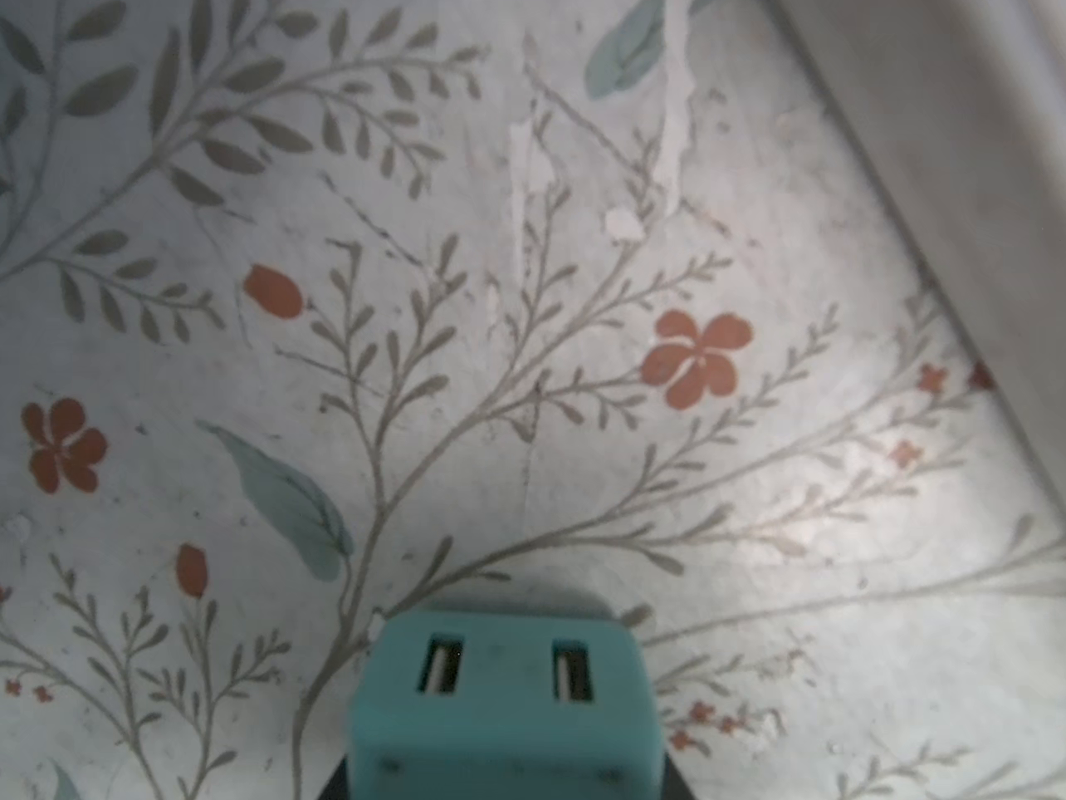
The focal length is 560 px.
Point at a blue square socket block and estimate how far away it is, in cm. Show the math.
Location: (506, 741)
Opposite edges: (348, 781), (662, 781)
Span in the image = 662 − 348 = 314 px
Real span ≈ 3.8 cm
Depth = focal length × real span ÷ span in the image = 560 × 3.8 ÷ 314 = 6.8 cm
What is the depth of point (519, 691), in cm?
7.3
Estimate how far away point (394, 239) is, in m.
0.08
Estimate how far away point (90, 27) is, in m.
0.08
